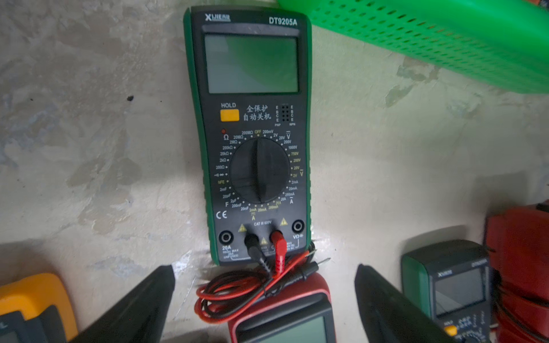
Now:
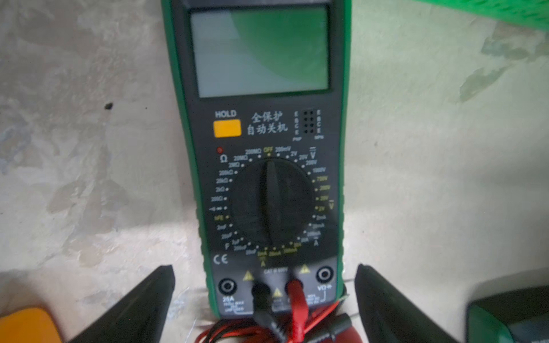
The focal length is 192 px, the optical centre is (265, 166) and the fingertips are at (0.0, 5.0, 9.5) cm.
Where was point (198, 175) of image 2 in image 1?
[206, 149]
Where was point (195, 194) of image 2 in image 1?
[203, 165]
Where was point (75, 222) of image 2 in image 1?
[92, 194]
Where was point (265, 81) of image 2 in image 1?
[255, 84]
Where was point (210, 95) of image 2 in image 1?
[216, 91]
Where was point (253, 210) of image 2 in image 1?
[247, 176]
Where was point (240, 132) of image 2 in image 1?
[238, 118]
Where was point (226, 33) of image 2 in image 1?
[229, 50]
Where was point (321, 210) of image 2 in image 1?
[294, 176]
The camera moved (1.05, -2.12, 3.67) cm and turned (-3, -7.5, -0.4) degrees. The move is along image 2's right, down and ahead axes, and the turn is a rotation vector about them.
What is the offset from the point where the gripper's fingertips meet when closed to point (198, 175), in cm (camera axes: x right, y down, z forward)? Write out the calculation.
Same point in image 1: (206, 149)
Lens distortion: small
With the camera's turn undone = (206, 149) rotated by (3, 7.5, 0.4) degrees = (232, 139)
Parallax in y = 139 - 175 = -36 px
Pixels from centre = 139 - 166 = -27 px
Depth = (focal length · move down - pixels from centre · move ahead) / parallax = (192 · (-2.12) - (-27) · 3.67) / (-36) = (-407.04 - (-99.09)) / (-36) = -307.95 / (-36) = 8.6 cm
Right of the camera = (x - centre x) · depth / focal length = (198 - 265) · 8.6 / 192 = -3.0 cm
Down from the camera = (y - centre y) · depth / focal length = (175 - 166) · 8.6 / 192 = 0.4 cm
Offset = (right, down, depth) - fingertips = (-3.0, 0.4, 8.6) - (0.0, 5.0, 9.5) = (-3.0, -4.6, -0.9) cm
Is that point where the fingertips would close? no
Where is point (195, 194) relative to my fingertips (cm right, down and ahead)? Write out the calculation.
Same point in image 1: (203, 165)
Lens distortion: small
With the camera's turn undone = (203, 165) rotated by (3, 7.5, 0.4) degrees = (230, 155)
Parallax in y = 155 - 194 = -39 px
Pixels from centre = 155 - 166 = -11 px
Depth = (focal length · move down - pixels from centre · move ahead) / parallax = (192 · (-2.12) - (-11) · 3.67) / (-39) = (-407.04 - (-40.37)) / (-39) = -366.67 / (-39) = 9.4 cm
Right of the camera = (x - centre x) · depth / focal length = (195 - 265) · 9.4 / 192 = -3.4 cm
Down from the camera = (y - centre y) · depth / focal length = (194 - 166) · 9.4 / 192 = 1.4 cm
Offset = (right, down, depth) - fingertips = (-3.4, 1.4, 9.4) - (0.0, 5.0, 9.5) = (-3.4, -3.6, -0.1) cm
Is that point where the fingertips would close? no
